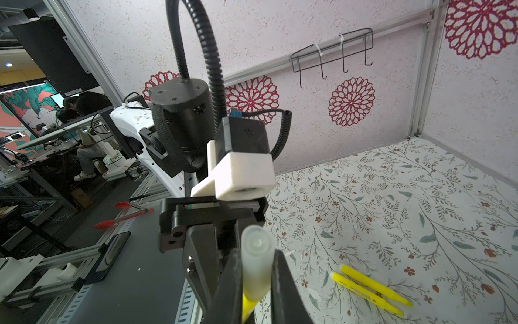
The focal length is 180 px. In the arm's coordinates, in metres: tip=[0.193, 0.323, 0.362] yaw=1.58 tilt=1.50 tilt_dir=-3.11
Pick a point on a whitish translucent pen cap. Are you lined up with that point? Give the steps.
Whitish translucent pen cap: at (258, 249)
Going straight down, the gripper lands at: (258, 262)
Offset right in the picture: about 0.004 m
Offset up in the picture: about -0.004 m
Picture right, in the arm's axes = (cos(yaw), sin(yaw)) = (cos(1.58), sin(1.58)) = (-0.009, 1.000)
Picture up, in the arm's axes = (-sin(yaw), cos(yaw)) = (-1.000, -0.009)
Move = offset right * picture right + offset up * picture up = 0.004 * (-0.009, 1.000) + (-0.004) * (-1.000, -0.009) = (0.004, 0.004) m
Target = tip + move = (0.193, 0.323) + (0.004, 0.004) = (0.197, 0.327) m
Length of the move = sqrt(0.004^2 + 0.004^2) = 0.006 m
Lined up (within 0.02 m)? 0.006 < 0.02, so yes
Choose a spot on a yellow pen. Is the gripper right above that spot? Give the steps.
Yellow pen: at (351, 272)
Going straight down, the gripper lands at: (258, 262)
Offset right in the picture: about 0.107 m
Offset up in the picture: about 0.160 m, after correcting for the viewing angle (in raw pixels, the point is below the landing spot)
Picture right, in the arm's axes = (cos(yaw), sin(yaw)) = (cos(1.58), sin(1.58)) = (-0.009, 1.000)
Picture up, in the arm's axes = (-sin(yaw), cos(yaw)) = (-1.000, -0.009)
Move = offset right * picture right + offset up * picture up = 0.107 * (-0.009, 1.000) + 0.160 * (-1.000, -0.009) = (-0.161, 0.106) m
Target = tip + move = (0.193, 0.323) + (-0.161, 0.106) = (0.032, 0.429) m
Length of the move = sqrt((-0.161)^2 + 0.106^2) = 0.193 m
Lined up (within 0.02 m)? 0.193 >= 0.02, so no
